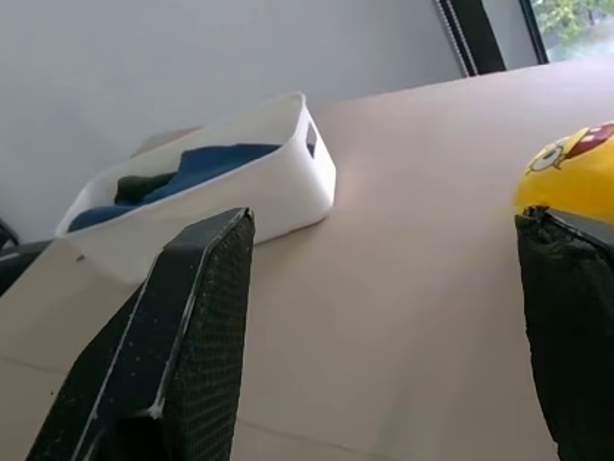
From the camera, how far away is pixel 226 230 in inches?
3.33

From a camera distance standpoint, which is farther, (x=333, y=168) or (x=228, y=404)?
(x=333, y=168)

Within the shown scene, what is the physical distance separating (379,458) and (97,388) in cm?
27.0

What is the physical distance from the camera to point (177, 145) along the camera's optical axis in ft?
1.840

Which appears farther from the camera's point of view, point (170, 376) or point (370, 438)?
point (370, 438)

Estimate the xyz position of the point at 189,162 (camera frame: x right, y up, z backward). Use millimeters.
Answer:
(-107, 61, -533)

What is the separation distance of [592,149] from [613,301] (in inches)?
10.92

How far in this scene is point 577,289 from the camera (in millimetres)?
74

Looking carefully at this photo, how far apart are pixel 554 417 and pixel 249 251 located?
2.07 inches

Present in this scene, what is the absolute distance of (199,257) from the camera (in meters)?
0.075

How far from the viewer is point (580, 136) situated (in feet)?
1.073

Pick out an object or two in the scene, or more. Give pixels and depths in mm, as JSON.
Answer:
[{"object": "white tub", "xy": [218, 189], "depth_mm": 463}]

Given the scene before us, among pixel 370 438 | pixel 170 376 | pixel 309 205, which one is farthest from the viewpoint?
pixel 309 205

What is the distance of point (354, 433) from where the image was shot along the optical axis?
1.061ft

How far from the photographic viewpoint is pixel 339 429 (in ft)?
1.081

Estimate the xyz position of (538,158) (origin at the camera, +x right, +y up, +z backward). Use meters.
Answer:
(0.136, 0.042, -0.340)

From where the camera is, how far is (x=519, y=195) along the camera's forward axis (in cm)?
33.4
